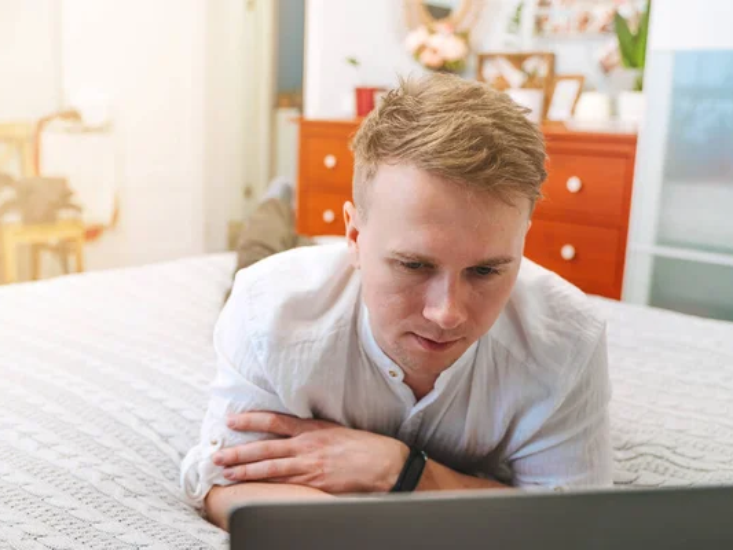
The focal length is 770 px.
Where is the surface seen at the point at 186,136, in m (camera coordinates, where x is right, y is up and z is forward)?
(-1.00, 0.77, 4.28)

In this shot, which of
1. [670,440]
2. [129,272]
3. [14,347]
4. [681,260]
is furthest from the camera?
[681,260]

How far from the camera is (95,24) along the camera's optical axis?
374 centimetres

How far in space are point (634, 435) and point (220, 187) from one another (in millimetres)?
3751

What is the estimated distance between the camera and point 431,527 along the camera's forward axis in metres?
0.34

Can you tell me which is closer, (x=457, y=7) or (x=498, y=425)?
(x=498, y=425)

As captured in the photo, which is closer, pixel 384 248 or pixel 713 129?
pixel 384 248

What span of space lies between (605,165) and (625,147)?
3.3 inches

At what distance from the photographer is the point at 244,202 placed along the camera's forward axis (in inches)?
190

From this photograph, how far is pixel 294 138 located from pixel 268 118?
0.20 m

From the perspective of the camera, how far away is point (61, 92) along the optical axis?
12.2 feet

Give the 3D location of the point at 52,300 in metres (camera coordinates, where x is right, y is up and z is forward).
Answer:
(-0.74, -0.06, 1.82)

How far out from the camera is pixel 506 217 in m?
0.82

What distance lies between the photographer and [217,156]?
181 inches

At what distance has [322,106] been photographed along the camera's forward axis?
3605mm

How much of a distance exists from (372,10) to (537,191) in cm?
292

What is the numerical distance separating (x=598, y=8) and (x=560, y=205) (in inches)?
35.2

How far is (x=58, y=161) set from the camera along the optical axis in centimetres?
366

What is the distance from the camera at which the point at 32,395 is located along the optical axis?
4.15 ft

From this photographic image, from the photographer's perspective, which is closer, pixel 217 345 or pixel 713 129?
pixel 217 345

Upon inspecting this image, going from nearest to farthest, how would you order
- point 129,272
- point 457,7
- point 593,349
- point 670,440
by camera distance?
point 593,349 → point 670,440 → point 129,272 → point 457,7

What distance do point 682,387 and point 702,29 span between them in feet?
4.75

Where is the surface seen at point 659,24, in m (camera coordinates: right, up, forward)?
(0.94, 0.80, 2.44)
